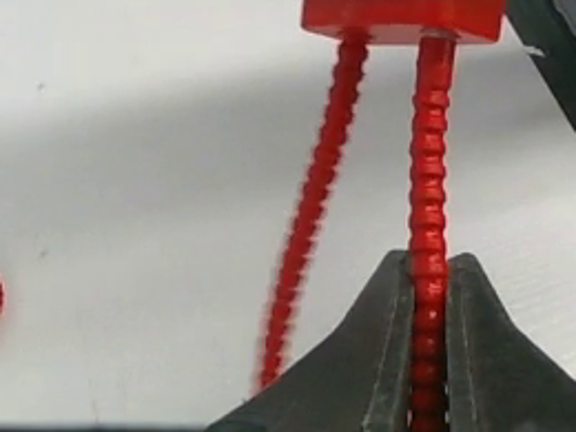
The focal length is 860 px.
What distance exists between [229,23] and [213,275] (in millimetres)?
148

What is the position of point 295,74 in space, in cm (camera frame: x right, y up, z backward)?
(0.5, 7.1, -43.4)

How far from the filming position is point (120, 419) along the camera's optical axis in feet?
1.122

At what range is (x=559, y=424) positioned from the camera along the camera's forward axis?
7.7cm

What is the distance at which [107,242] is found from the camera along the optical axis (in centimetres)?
38.5

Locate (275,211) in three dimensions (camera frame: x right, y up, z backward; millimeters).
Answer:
(-4, 2, -390)

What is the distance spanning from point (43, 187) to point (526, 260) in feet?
0.703

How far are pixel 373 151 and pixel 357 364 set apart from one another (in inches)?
12.40

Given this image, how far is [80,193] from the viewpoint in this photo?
0.400 metres

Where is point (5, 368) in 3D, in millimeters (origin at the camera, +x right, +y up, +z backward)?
(-105, -57, -357)

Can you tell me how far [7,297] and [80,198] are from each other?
2.06 inches

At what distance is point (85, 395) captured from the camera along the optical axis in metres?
0.348

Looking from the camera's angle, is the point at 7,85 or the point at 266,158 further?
the point at 7,85

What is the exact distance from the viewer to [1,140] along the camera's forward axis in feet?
1.369

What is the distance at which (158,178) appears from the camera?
1.320 ft

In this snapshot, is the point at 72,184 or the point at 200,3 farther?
the point at 200,3

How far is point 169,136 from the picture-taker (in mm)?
415

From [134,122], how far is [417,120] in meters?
0.311

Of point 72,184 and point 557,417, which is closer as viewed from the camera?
point 557,417

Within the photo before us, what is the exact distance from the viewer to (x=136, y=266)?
1.238 ft

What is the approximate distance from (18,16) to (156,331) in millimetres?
196

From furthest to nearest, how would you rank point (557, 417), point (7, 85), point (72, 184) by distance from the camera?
point (7, 85) > point (72, 184) > point (557, 417)

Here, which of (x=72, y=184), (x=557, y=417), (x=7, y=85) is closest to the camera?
(x=557, y=417)
